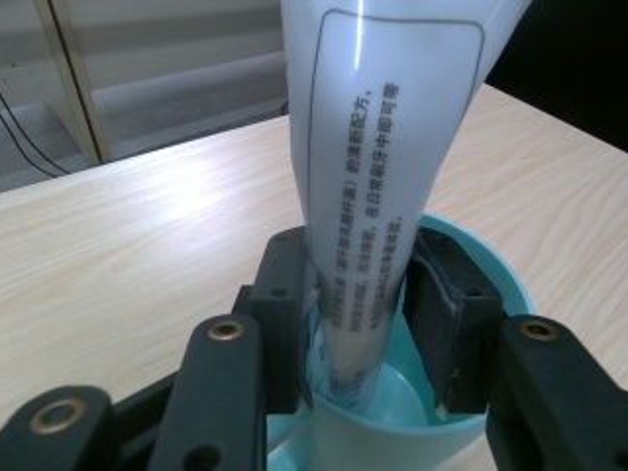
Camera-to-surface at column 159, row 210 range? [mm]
Close to 298 millimetres.
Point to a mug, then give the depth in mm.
column 401, row 444, 89 millimetres
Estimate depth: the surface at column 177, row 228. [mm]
I'd estimate 288 millimetres.
